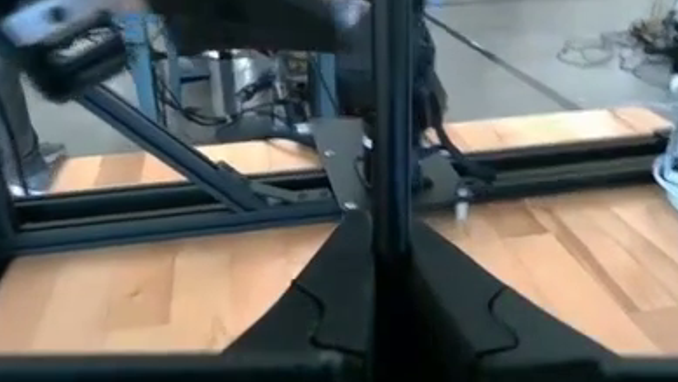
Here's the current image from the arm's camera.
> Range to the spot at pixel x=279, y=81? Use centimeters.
263.9
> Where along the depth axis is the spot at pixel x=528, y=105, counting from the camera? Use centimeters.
285.9
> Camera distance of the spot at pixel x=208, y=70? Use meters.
2.933
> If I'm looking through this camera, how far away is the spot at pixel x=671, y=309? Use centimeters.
42.7
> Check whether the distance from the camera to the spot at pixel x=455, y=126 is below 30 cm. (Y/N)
N
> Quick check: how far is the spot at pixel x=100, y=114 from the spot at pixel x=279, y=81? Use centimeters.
224.3
